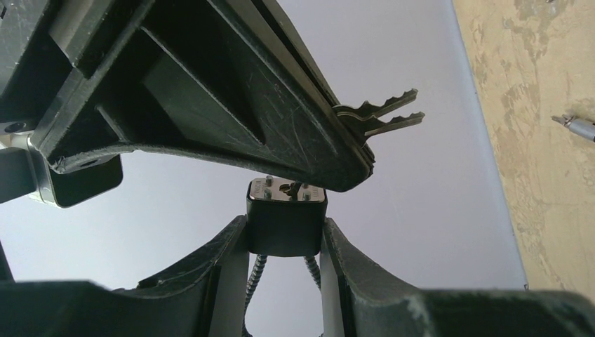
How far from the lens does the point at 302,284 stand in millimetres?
724

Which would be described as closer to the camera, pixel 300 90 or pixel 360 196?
pixel 300 90

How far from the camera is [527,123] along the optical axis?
0.542 meters

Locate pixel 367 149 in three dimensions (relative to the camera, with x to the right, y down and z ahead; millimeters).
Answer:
(22, -7, 103)

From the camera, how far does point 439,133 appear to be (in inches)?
28.37

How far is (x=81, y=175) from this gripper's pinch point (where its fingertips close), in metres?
0.116

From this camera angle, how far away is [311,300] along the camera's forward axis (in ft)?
2.378

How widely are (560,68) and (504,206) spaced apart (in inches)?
13.95

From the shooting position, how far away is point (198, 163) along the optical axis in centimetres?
71.8

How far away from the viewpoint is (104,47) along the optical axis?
88mm

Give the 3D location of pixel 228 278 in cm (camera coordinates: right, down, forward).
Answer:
(-2.2, 3.2, 8.9)

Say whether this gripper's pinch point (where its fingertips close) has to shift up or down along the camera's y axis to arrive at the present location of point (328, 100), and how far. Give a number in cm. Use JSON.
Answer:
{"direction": "up", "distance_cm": 4.8}

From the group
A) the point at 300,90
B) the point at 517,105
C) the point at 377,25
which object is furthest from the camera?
the point at 377,25

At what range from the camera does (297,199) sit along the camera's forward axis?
0.403ft

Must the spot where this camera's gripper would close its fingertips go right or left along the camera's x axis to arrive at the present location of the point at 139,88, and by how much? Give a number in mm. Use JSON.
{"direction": "left", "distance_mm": 51}

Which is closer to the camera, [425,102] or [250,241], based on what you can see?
[250,241]

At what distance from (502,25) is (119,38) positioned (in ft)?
2.132

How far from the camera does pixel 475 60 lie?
64.5cm

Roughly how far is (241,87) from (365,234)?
688mm

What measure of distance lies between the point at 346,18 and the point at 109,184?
696 millimetres

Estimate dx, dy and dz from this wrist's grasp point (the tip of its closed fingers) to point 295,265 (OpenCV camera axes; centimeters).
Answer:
(-0.8, 20.1, 57.4)

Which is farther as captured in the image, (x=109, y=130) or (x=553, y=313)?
(x=109, y=130)

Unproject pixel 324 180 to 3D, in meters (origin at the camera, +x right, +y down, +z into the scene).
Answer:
(0.007, 0.003, 0.100)

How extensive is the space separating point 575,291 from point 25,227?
1202 millimetres

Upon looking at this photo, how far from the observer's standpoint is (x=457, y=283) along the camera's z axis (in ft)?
2.396

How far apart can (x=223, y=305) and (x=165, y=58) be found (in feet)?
0.265

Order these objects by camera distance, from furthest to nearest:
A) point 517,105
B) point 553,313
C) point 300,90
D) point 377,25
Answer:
1. point 377,25
2. point 517,105
3. point 300,90
4. point 553,313
